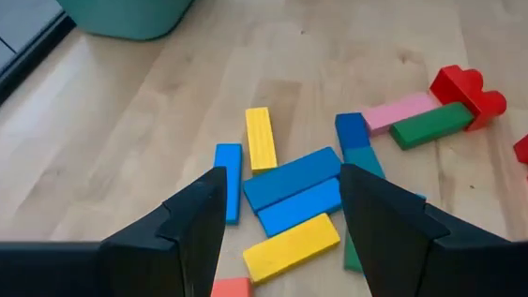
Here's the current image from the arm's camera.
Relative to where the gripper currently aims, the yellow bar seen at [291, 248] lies 0.7 inches to the right and 4.3 inches down.
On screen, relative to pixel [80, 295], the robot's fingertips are higher.
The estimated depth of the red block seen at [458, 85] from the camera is 11.6 inches.
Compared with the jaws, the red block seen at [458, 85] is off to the right.
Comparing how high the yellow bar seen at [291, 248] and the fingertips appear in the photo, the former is lower.
